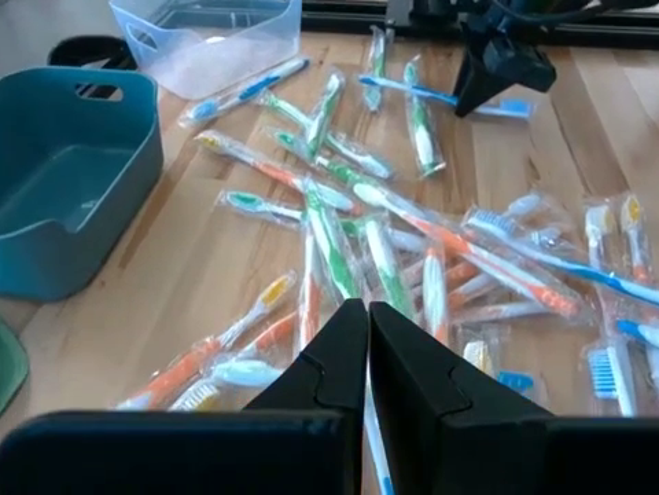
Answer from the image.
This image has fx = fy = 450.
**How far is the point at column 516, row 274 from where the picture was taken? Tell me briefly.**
Around 29.5 centimetres.

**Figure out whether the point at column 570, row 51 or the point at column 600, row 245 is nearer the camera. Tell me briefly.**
The point at column 600, row 245, I think.

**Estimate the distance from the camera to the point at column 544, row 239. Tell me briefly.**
About 31.7 centimetres from the camera.

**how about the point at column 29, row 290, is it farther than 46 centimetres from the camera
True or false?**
false

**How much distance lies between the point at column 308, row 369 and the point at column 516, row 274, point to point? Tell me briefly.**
About 25.8 centimetres.

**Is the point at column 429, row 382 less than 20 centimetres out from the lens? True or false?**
true

